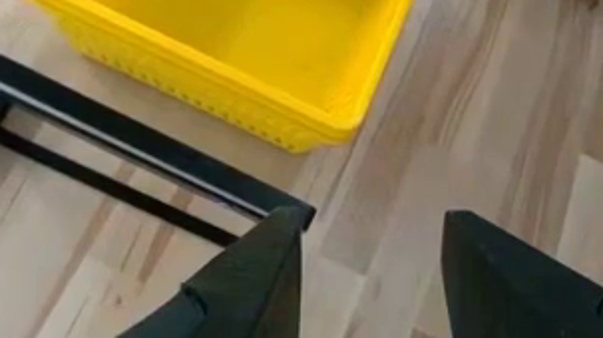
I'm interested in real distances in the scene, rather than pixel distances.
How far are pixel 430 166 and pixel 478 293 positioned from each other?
1.389 ft

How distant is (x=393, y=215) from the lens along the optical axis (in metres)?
0.48

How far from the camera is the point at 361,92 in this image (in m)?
0.27

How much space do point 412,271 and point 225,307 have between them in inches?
16.33

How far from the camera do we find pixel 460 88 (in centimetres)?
53.3

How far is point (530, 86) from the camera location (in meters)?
0.55

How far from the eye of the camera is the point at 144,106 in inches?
12.52

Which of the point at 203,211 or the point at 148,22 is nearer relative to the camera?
the point at 148,22

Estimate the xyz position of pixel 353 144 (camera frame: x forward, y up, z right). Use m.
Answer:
(0.497, 0.020, 0.040)

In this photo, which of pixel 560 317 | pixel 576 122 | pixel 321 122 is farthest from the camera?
pixel 576 122

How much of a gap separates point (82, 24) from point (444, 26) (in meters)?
0.36

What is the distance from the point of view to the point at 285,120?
0.28 metres

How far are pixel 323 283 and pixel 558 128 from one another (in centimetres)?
24.6

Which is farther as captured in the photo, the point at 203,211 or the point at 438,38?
the point at 438,38

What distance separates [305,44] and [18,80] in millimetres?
136

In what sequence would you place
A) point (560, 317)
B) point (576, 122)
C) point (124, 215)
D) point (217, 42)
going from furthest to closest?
1. point (576, 122)
2. point (124, 215)
3. point (217, 42)
4. point (560, 317)

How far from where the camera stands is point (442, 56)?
54.0 centimetres

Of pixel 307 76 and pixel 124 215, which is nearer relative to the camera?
pixel 307 76

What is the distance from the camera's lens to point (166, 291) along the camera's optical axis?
435mm

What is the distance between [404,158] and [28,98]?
0.974ft

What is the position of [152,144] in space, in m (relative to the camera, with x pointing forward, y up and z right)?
(0.279, 0.011, -0.064)

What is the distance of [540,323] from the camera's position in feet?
0.23

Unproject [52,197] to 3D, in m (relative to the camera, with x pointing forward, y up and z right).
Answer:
(0.441, -0.019, -0.167)
